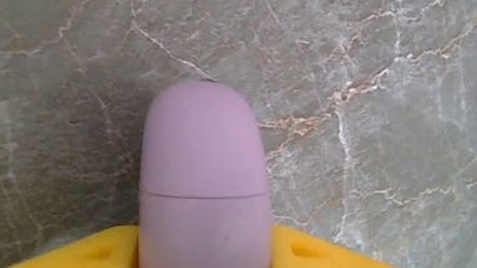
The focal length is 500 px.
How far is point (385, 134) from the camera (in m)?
0.16
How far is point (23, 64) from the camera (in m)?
0.10
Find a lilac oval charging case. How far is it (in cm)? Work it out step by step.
Location: (205, 205)
Endpoints: (140, 224), (271, 224)
Apparent size = 271 - 140 = 131 px
True size ≈ 1.9 cm
Distance = focal length · true size / apparent size = 500 · 1.9 / 131 = 7.3 cm
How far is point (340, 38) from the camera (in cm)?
14.8
